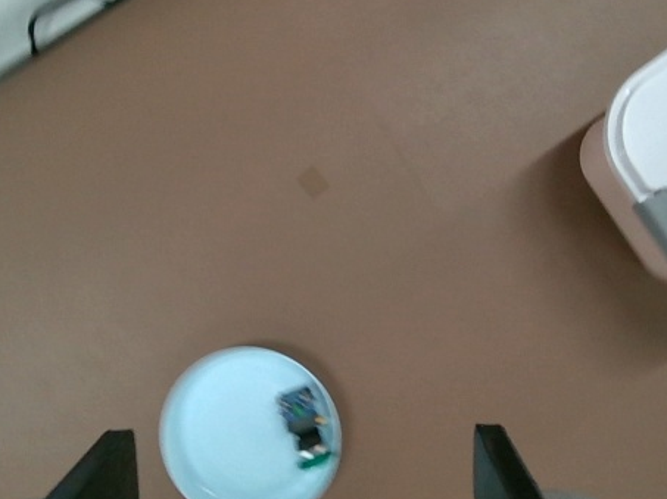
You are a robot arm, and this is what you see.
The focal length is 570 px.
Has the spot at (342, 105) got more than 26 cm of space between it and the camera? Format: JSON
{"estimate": true}

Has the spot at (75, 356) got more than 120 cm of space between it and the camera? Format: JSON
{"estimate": false}

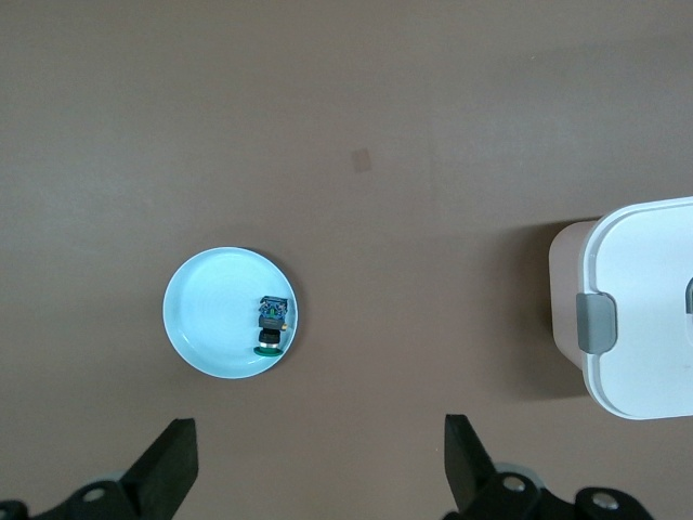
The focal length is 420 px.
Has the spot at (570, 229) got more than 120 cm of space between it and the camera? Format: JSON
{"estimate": false}

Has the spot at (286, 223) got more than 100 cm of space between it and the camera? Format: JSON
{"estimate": false}

